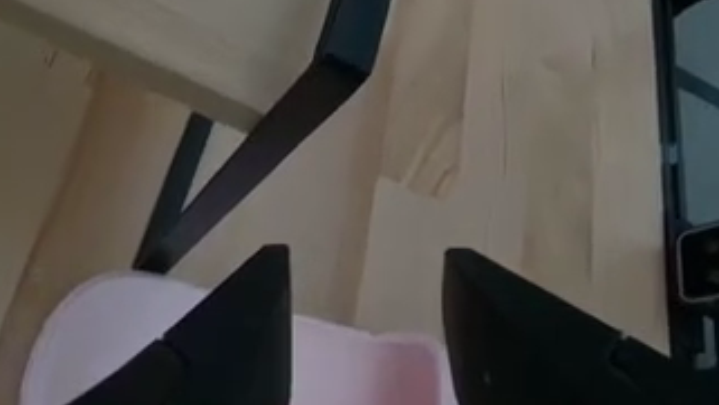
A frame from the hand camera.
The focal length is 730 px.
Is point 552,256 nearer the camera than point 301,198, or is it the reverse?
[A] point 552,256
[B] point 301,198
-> B
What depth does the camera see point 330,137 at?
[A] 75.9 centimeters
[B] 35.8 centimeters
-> B
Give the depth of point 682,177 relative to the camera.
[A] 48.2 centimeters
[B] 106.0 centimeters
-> A
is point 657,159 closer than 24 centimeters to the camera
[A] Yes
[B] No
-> B
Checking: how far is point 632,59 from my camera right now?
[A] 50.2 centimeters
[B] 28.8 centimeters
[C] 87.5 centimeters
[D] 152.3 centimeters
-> A
